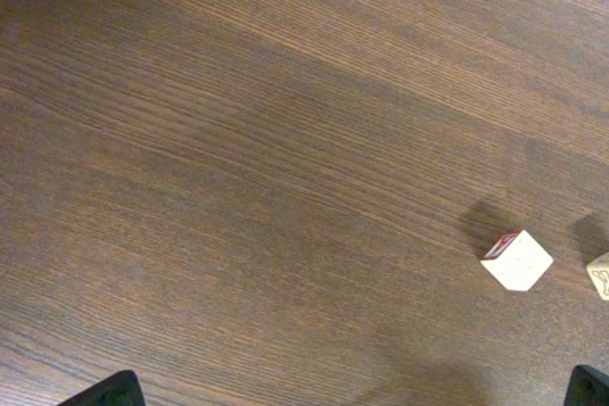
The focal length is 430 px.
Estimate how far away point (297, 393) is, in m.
0.298
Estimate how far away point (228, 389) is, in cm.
29.3
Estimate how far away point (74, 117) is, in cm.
29.8
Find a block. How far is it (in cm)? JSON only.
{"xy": [518, 260], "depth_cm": 29.4}
